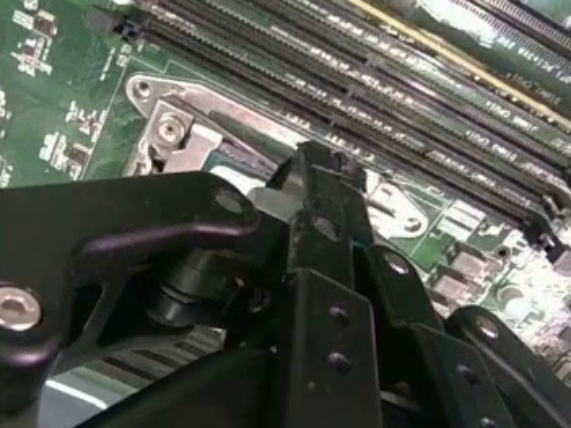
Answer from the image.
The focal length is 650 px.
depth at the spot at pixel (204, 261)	10.4 cm
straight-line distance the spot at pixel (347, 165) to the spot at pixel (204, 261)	6.2 cm
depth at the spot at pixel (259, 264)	11.1 cm
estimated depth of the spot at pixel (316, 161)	15.0 cm
